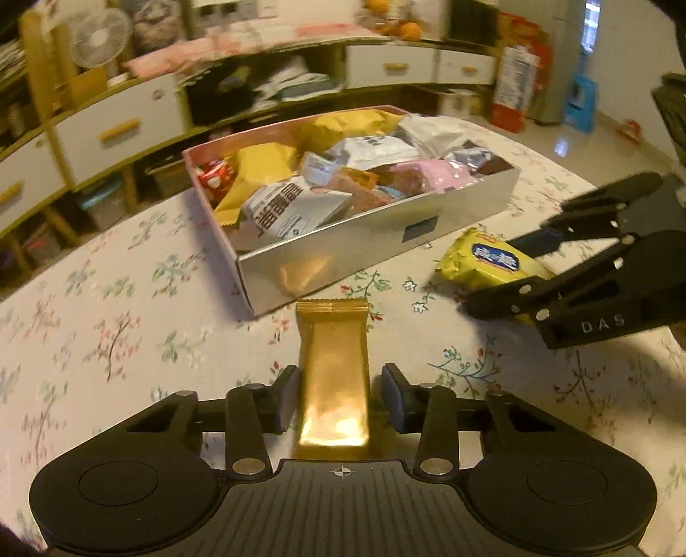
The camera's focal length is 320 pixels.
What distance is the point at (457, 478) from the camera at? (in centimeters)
5.7
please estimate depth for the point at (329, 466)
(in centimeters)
6.2
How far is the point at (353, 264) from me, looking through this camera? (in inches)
8.0
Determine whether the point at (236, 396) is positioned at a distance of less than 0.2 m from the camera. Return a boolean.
True
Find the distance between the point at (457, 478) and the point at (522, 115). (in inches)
70.6
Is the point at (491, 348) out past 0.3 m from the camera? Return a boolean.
False
